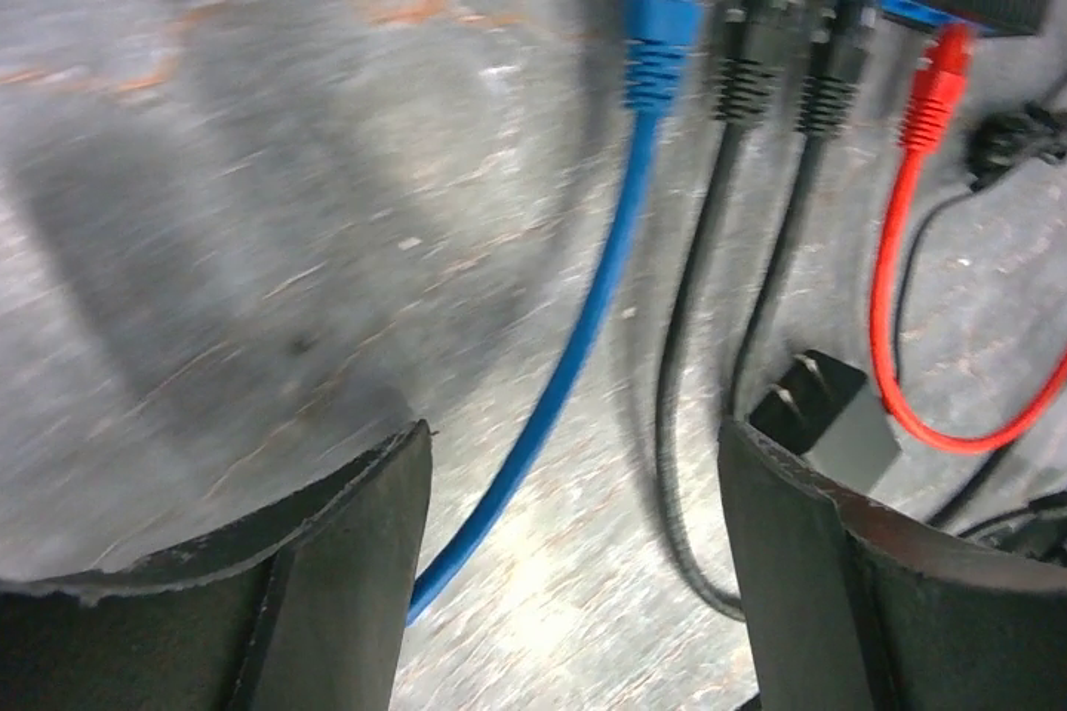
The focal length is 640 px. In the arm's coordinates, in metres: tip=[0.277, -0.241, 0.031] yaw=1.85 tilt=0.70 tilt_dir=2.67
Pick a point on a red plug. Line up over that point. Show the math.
Red plug: at (937, 89)
Spot straight below the gripper: (532, 400)
Gap right in the image ≈ 0.119 m
Gap up in the image ≈ 0.076 m
Image right, in the arm's axes = (cos(yaw), sin(yaw)) = (cos(1.85), sin(1.85)) = (-0.276, 0.961)
Image up, in the arm's axes = (-sin(yaw), cos(yaw)) = (-0.961, -0.276)
Move = gap right * image right + gap up * image up = 0.119 * (-0.276, 0.961) + 0.076 * (-0.961, -0.276) = (-0.106, 0.093) m
Target = tip + move = (0.277, -0.241) + (-0.106, 0.093) = (0.171, -0.148) m
Length of the move = sqrt((-0.106)^2 + 0.093^2) = 0.141 m
Already lined up (within 0.02 m)? 0.141 >= 0.02, so no
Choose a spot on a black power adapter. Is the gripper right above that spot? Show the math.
Black power adapter: at (820, 414)
Spot straight below the gripper: (532, 400)
Gap right in the image ≈ 0.091 m
Gap up in the image ≈ -0.020 m
Image right, in the arm's axes = (cos(yaw), sin(yaw)) = (cos(1.85), sin(1.85)) = (-0.276, 0.961)
Image up, in the arm's axes = (-sin(yaw), cos(yaw)) = (-0.961, -0.276)
Move = gap right * image right + gap up * image up = 0.091 * (-0.276, 0.961) + (-0.020) * (-0.961, -0.276) = (-0.006, 0.093) m
Target = tip + move = (0.277, -0.241) + (-0.006, 0.093) = (0.271, -0.148) m
Length of the move = sqrt((-0.006)^2 + 0.093^2) = 0.093 m
Lined up (within 0.02 m)? 0.093 >= 0.02, so no
